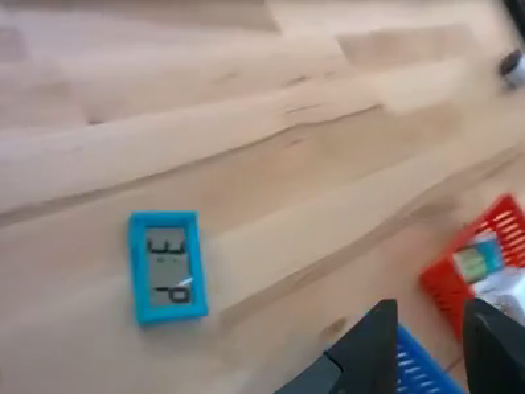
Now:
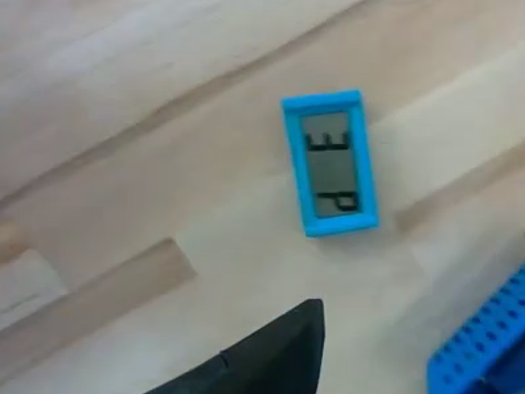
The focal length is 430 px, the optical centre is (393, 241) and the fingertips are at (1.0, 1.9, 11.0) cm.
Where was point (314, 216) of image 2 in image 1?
[149, 305]
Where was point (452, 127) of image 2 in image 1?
[266, 248]
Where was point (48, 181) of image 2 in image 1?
out of view
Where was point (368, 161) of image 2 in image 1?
[200, 264]
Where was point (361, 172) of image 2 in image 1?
[194, 271]
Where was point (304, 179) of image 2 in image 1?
[144, 275]
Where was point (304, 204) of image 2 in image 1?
[141, 296]
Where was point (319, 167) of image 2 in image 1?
[157, 266]
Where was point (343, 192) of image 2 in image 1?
[177, 288]
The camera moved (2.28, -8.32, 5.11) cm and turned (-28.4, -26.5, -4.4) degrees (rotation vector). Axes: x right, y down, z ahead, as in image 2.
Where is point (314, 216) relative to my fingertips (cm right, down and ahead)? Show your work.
In image 1: (149, 305)
Lens distortion: small
Corrected for the turn = (149, 305) rotated by (28.4, 26.5, 4.4) degrees = (371, 77)
Parallax in y = 77 - 216 = -139 px
Pixels from centre = 77 - 241 = -164 px
Depth = (focal length · move down - pixels from centre · move ahead) / parallax = (430 · (-8.32) - (-164) · 5.11) / (-139) = (-3577.6 - (-838.04)) / (-139) = -2739.56 / (-139) = 19.7 cm
Right of the camera = (x - centre x) · depth / focal length = (314 - 393) · 19.7 / 430 = -3.6 cm
Down from the camera = (y - centre y) · depth / focal length = (216 - 241) · 19.7 / 430 = -1.1 cm
From the fingertips = (right, down, depth) - fingertips = (-3.6, -1.1, 19.7) - (1.0, 1.9, 11.0) = (-4.6, -3.0, 8.7) cm
Would closing now pinch that exact spot? no
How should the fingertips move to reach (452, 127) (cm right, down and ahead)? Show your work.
In image 1: (266, 248)
Lens distortion: small
Corrected for the turn = (266, 248) rotated by (28.4, 26.5, 4.4) degrees = (479, 13)
Parallax in y = 13 - 127 = -114 px
Pixels from centre = 13 - 241 = -228 px
Depth = (focal length · move down - pixels from centre · move ahead) / parallax = (430 · (-8.32) - (-228) · 5.11) / (-114) = (-3577.6 - (-1165.08)) / (-114) = -2412.52 / (-114) = 21.2 cm
Right of the camera = (x - centre x) · depth / focal length = (452 - 393) · 21.2 / 430 = 2.9 cm
Down from the camera = (y - centre y) · depth / focal length = (127 - 241) · 21.2 / 430 = -5.6 cm
From the fingertips = (right, down, depth) - fingertips = (2.9, -5.6, 21.2) - (1.0, 1.9, 11.0) = (1.9, -7.5, 10.2) cm
Would closing now pinch that exact spot? no
